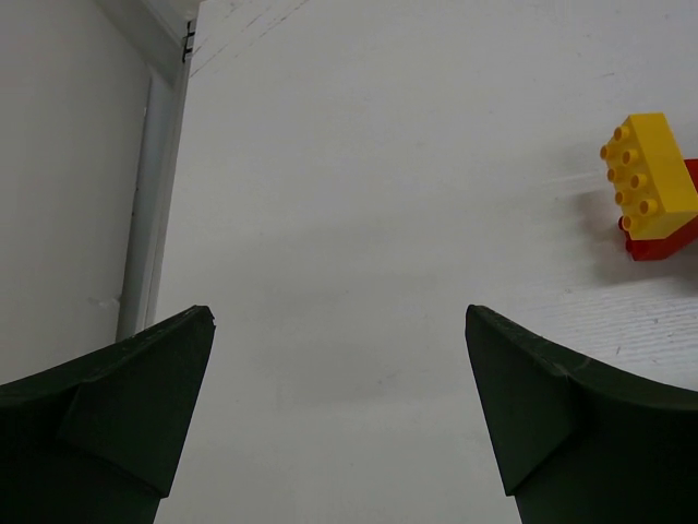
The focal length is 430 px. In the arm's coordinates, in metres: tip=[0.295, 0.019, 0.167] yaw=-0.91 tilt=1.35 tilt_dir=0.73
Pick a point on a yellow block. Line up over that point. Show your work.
Yellow block: at (648, 174)
Where the gripper would land: (415, 389)
Offset right in the picture ≈ 0.142 m
Offset up in the picture ≈ 0.090 m
Picture right, in the arm's axes = (cos(yaw), sin(yaw)) = (cos(-0.91), sin(-0.91)) = (0.614, -0.790)
Picture up, in the arm's axes = (-sin(yaw), cos(yaw)) = (0.790, 0.614)
Move = offset right · picture right + offset up · picture up = 0.142 · (0.614, -0.790) + 0.090 · (0.790, 0.614) = (0.158, -0.057) m
New position = tip + move = (0.295, 0.019) + (0.158, -0.057) = (0.453, -0.038) m
Distance to move = √(0.158² + (-0.057)²) = 0.168 m
Lined up before moving (within 0.02 m)? 0.168 ≥ 0.02, so no
